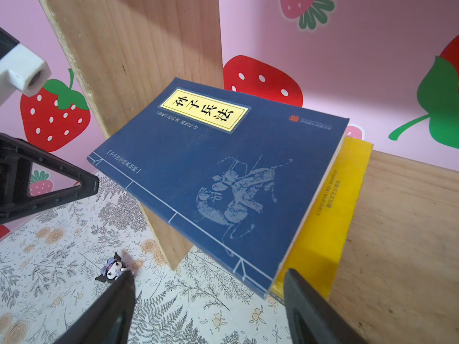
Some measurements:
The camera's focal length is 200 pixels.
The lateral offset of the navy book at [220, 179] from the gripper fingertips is 9 millimetres to the right.
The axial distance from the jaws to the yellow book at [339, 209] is 47 millimetres.
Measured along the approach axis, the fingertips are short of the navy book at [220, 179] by 62 millimetres.
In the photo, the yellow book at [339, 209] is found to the right of the gripper.
